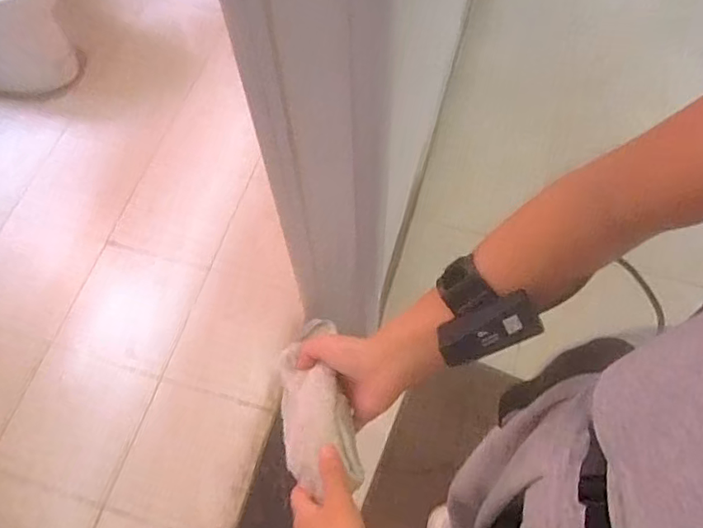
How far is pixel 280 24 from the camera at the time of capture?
554 millimetres

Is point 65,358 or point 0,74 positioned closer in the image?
point 65,358

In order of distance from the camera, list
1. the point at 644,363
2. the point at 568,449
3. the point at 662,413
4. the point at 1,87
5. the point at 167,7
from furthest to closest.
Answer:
the point at 167,7, the point at 1,87, the point at 568,449, the point at 644,363, the point at 662,413

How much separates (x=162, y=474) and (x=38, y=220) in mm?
779

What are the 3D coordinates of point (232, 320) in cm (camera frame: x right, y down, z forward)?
(-30.9, 14.6, 145.7)

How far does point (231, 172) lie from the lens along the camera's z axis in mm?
1673

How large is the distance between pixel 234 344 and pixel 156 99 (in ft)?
2.685

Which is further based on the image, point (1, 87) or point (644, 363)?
point (1, 87)

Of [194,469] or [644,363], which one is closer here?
[644,363]

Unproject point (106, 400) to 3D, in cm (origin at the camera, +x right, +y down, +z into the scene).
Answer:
(-59.2, 32.9, 135.6)

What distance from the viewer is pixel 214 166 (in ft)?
5.531

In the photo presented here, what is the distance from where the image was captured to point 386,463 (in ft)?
4.121

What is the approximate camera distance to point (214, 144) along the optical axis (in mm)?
1716

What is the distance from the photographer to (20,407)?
137.0 centimetres

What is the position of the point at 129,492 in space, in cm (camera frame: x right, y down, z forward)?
(-49.9, 51.3, 126.1)

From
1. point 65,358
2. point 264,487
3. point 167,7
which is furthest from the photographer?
point 167,7

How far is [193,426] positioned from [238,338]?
0.236 meters

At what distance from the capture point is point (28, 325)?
1441 millimetres

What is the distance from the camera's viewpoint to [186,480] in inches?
49.97

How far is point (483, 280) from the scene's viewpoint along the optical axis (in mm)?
425

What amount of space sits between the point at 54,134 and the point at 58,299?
0.516 meters

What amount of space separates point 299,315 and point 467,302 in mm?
1033

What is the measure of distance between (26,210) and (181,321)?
553 mm
